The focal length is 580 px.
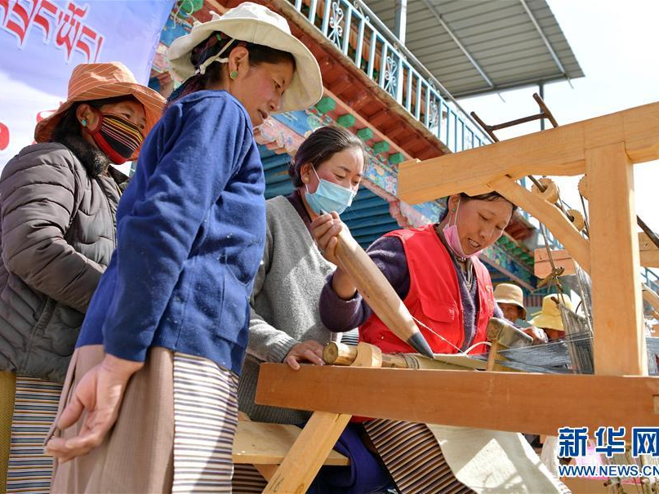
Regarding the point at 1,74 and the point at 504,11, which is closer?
the point at 1,74

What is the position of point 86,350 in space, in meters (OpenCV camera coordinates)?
(-0.45, 0.19, 1.05)

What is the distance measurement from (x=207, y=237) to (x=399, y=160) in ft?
17.6

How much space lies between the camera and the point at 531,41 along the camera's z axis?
9.34 m

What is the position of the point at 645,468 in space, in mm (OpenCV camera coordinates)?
(1155, 809, 2138)

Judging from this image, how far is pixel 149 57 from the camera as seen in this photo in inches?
133

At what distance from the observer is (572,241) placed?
51.4 inches

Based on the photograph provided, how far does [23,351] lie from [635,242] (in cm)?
138

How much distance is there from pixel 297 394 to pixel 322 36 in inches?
147

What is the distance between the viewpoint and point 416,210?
6614 millimetres

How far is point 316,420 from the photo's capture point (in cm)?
133

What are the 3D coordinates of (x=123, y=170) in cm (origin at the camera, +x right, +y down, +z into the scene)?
(-113, -42, 316)

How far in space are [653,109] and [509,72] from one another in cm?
975

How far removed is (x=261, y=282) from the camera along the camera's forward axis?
1762 mm

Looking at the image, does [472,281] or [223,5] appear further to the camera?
[223,5]

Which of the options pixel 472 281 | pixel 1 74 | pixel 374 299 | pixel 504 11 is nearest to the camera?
pixel 374 299

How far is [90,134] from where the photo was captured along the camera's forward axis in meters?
1.72

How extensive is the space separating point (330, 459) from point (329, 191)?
852 mm

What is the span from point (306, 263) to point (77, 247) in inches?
26.5

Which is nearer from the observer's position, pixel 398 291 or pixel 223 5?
pixel 398 291

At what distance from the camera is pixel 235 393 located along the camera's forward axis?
1178 millimetres

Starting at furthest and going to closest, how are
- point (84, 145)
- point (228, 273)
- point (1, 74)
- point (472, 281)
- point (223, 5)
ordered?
point (223, 5)
point (1, 74)
point (472, 281)
point (84, 145)
point (228, 273)

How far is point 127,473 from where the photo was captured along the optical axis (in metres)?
0.94
